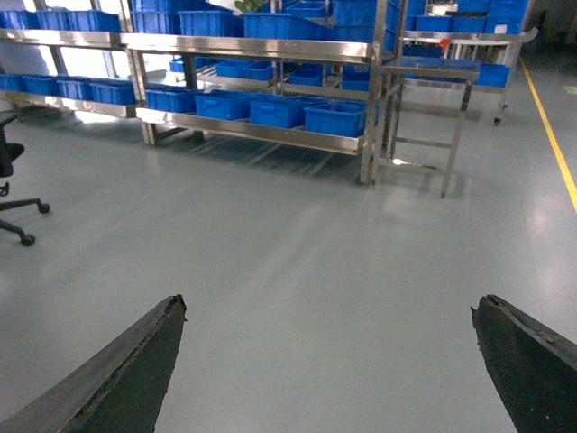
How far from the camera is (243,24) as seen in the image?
244.1cm

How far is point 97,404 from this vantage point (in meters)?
0.063

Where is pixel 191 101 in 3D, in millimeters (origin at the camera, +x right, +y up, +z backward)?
(-794, 943, -2776)

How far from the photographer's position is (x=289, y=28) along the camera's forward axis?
2.180 meters

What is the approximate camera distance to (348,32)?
243.2 cm

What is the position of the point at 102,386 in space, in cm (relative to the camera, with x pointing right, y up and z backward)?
(-3.5, -3.0, -6.6)

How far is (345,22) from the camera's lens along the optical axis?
241.9cm

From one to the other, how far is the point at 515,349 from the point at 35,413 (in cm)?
9.7

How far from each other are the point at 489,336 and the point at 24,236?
2242 mm

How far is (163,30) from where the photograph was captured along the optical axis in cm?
252.9

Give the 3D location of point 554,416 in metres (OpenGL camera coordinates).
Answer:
(0.053, -0.039, -0.073)

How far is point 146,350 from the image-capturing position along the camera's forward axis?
7.8cm

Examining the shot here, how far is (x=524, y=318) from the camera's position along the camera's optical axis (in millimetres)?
86

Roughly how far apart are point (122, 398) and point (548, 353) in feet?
0.285

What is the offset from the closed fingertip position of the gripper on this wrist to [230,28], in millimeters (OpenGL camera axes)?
(-432, 1305, -2259)

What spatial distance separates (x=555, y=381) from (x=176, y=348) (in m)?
0.086

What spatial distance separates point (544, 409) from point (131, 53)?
324.0 centimetres

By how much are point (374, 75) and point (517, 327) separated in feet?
7.433

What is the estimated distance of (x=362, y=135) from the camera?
2384 millimetres
